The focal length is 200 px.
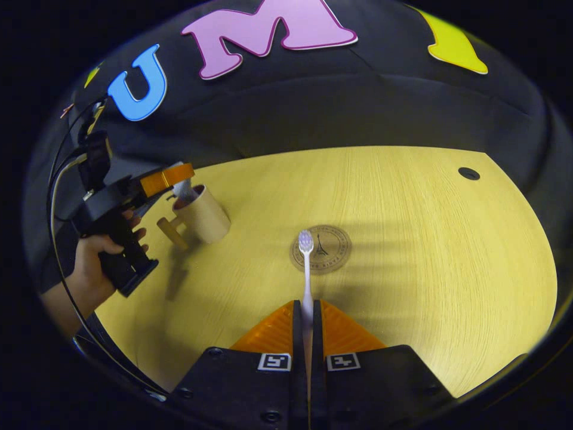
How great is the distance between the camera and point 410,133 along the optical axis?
37.3 centimetres

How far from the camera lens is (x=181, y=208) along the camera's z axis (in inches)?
11.60

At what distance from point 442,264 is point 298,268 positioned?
207mm

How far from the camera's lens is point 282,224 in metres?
0.337

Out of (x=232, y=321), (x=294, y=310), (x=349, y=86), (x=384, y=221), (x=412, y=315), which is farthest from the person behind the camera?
(x=349, y=86)

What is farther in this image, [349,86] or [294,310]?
[349,86]

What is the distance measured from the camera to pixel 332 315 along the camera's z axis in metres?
0.114

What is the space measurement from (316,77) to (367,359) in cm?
48.2

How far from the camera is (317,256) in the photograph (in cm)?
26.5

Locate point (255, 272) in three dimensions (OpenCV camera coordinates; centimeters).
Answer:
(-4.8, 9.8, 27.5)

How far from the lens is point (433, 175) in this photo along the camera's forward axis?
1.042 ft

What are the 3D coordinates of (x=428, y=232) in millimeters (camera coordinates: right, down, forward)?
(216, 29, 234)

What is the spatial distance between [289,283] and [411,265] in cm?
16.9

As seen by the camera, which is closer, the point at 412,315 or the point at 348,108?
the point at 412,315

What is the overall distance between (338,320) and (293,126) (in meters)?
0.485

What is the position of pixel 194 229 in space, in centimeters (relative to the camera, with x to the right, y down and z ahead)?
(-16.9, 2.8, 32.3)

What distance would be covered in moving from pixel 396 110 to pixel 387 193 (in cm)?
24.3

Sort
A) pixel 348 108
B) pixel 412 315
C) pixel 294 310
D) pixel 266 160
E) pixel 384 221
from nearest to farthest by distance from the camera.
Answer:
pixel 294 310
pixel 412 315
pixel 384 221
pixel 348 108
pixel 266 160

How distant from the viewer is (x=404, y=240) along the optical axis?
240 millimetres

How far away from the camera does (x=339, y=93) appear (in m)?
0.336

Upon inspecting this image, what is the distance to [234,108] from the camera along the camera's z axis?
0.414 m

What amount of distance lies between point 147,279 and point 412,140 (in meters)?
0.753

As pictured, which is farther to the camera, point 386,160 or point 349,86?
point 386,160
